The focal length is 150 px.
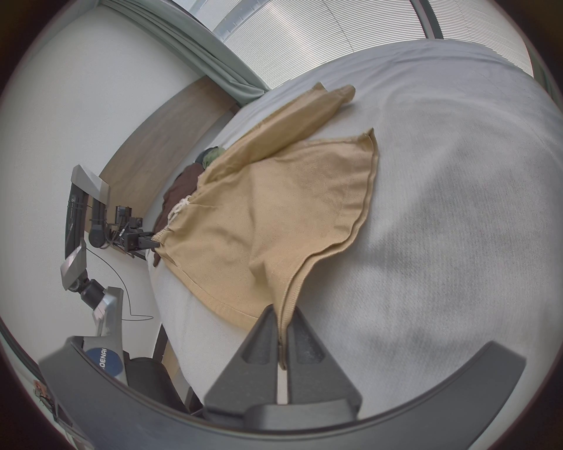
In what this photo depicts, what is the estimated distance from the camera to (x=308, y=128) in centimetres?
21.6

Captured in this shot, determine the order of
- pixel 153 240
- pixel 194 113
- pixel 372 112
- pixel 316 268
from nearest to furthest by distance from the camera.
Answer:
pixel 316 268
pixel 372 112
pixel 153 240
pixel 194 113

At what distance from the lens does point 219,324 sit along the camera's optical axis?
0.466 feet

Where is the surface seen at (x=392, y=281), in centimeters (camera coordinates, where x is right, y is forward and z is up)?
(6.9, 7.8, -3.4)

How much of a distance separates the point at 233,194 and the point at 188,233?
119 mm

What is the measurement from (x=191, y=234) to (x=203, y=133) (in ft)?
3.644

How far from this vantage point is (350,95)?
178 millimetres

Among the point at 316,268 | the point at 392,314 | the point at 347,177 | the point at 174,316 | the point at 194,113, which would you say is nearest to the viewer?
the point at 392,314

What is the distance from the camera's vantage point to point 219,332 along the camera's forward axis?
0.451ft

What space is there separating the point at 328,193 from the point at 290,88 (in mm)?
772

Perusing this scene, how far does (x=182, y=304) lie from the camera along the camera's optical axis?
207mm

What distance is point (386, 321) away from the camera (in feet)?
0.224

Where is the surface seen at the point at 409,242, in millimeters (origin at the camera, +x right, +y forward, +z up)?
(84, 81, -11)

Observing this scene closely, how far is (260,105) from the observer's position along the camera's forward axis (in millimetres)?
666

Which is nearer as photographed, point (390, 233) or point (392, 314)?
point (392, 314)

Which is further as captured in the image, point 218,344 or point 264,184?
point 264,184

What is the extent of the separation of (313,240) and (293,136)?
0.188 m

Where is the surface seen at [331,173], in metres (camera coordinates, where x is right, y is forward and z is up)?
(0.052, 0.147, 0.053)

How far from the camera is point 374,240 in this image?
9.7 cm

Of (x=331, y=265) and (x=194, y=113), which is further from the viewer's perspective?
(x=194, y=113)

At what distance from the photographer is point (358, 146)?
0.472ft

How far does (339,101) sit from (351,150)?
121mm

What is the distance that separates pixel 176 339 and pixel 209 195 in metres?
0.254
